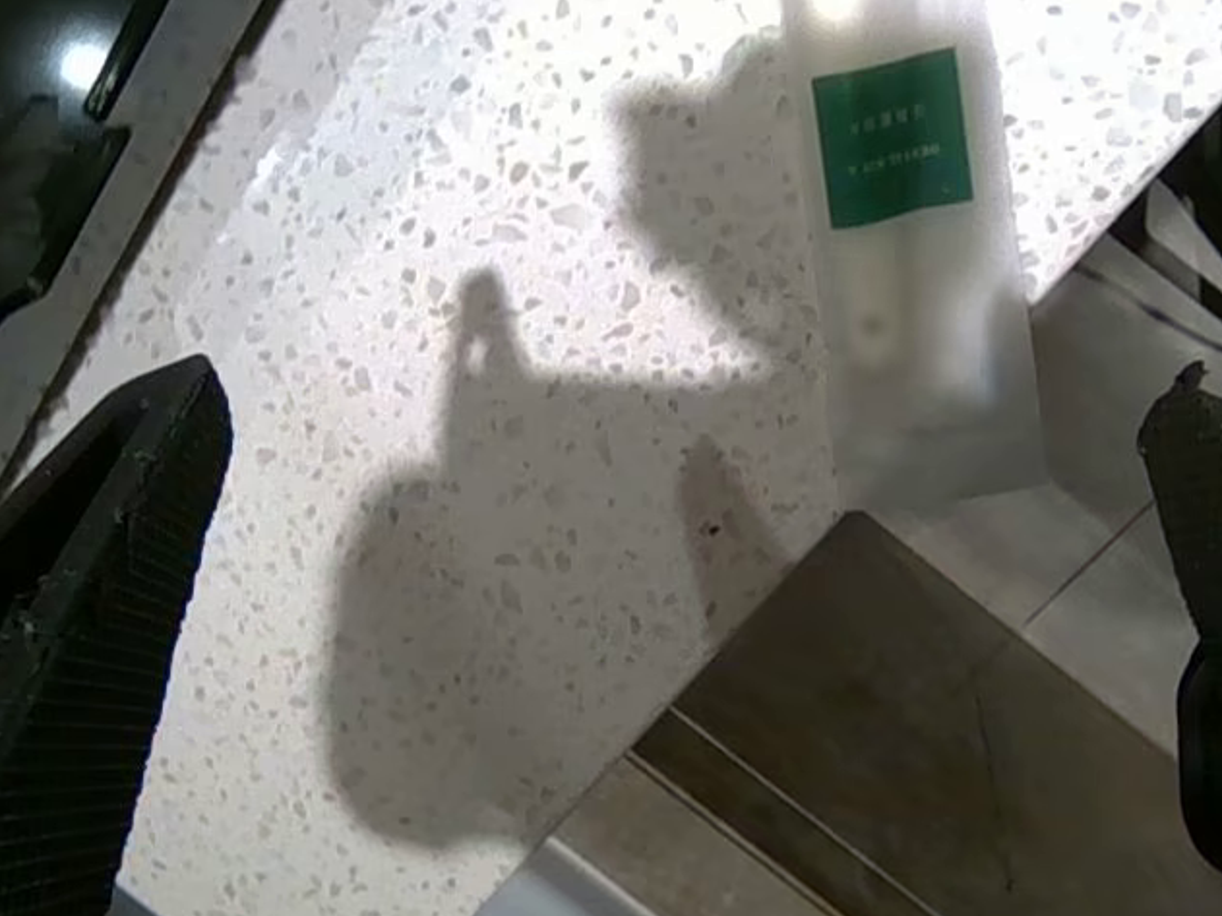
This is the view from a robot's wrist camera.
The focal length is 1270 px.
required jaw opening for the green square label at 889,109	3 centimetres
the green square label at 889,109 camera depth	23 centimetres
